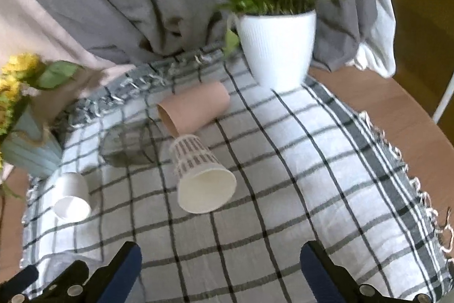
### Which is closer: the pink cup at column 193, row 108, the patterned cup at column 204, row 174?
the patterned cup

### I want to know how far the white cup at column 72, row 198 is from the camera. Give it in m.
about 0.293 m

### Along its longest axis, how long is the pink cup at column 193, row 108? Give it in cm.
about 11.8 cm

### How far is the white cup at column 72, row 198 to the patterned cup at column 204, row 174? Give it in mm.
about 215 mm

